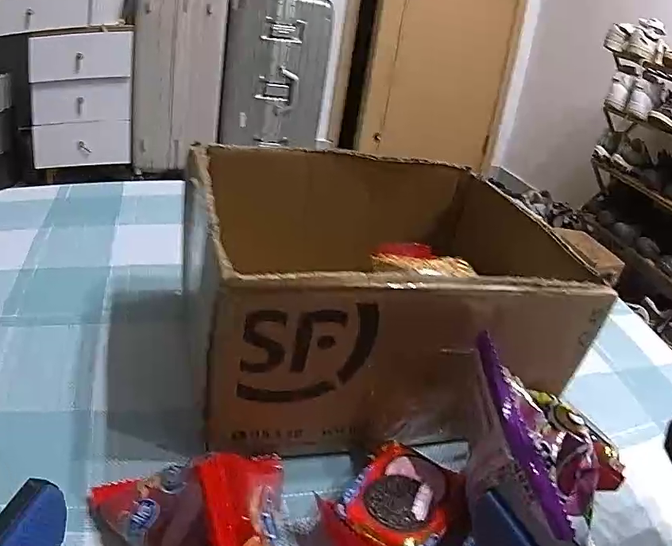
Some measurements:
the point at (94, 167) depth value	2.01m.
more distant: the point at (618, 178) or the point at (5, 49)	The point at (618, 178).
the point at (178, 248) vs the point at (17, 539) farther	The point at (178, 248).
